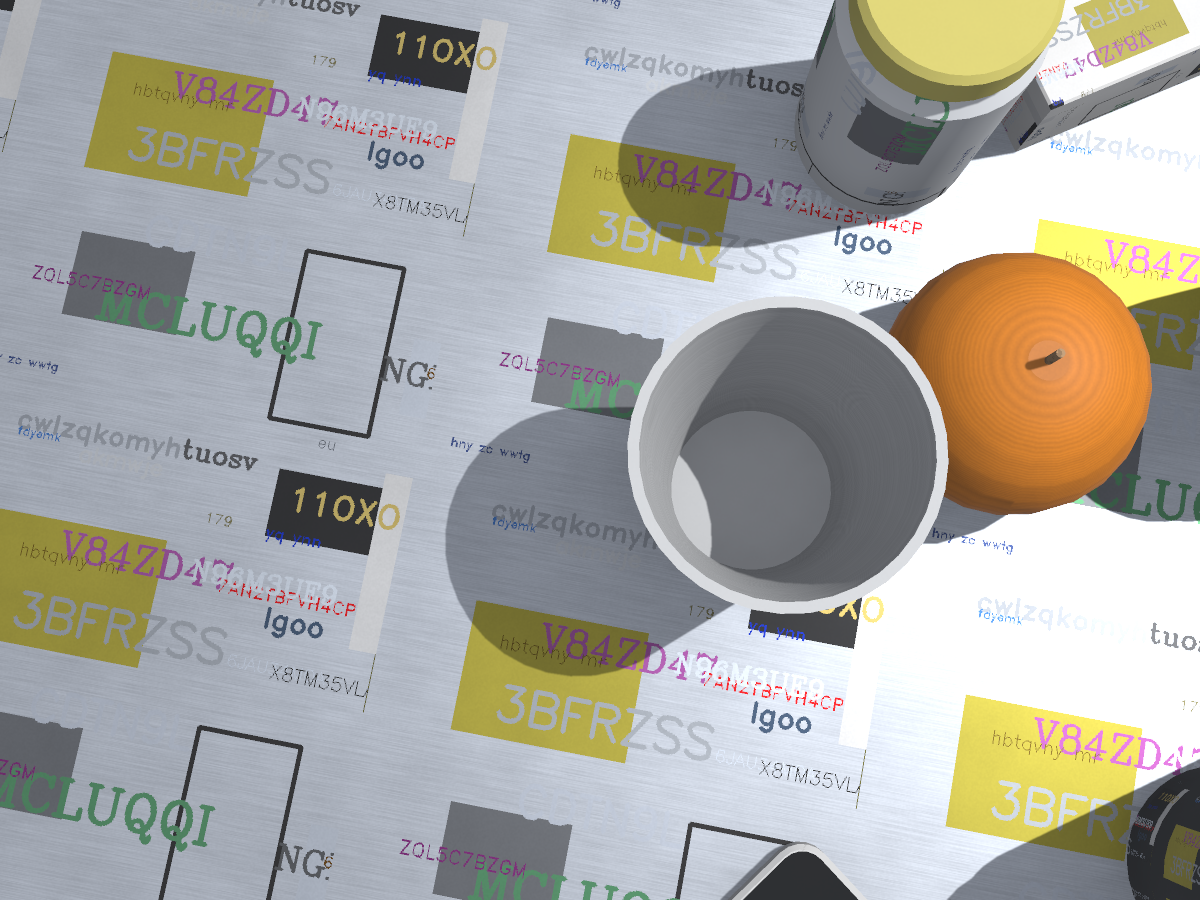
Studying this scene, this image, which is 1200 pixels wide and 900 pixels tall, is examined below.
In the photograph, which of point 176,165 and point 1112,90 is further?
point 176,165

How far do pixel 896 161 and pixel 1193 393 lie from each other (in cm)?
13.7

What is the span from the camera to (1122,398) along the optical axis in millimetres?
385

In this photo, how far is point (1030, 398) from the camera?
0.380 metres

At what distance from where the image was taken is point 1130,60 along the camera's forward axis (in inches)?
16.86

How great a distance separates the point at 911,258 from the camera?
46.1 centimetres

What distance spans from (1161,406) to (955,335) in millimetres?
109

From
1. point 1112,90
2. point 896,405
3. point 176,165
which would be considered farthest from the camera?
point 176,165

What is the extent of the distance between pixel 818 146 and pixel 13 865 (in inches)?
13.63

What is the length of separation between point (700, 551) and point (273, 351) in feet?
0.519

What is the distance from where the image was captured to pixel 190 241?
463 millimetres

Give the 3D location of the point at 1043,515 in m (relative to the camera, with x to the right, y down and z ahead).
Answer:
(0.146, 0.022, 0.449)

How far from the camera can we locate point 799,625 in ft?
1.459

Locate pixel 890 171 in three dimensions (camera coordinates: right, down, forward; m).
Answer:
(0.089, -0.085, 0.416)

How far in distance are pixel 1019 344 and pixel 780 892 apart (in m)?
0.184

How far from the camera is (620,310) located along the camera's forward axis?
459mm

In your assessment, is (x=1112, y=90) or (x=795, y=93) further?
(x=795, y=93)

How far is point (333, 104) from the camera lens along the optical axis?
46.9 centimetres

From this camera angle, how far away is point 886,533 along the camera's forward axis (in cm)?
37.4

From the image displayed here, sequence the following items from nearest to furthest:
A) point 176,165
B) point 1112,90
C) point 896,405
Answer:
point 896,405
point 1112,90
point 176,165

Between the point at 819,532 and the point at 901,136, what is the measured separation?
5.12 inches

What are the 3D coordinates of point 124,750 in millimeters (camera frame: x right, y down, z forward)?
(-154, 98, 441)
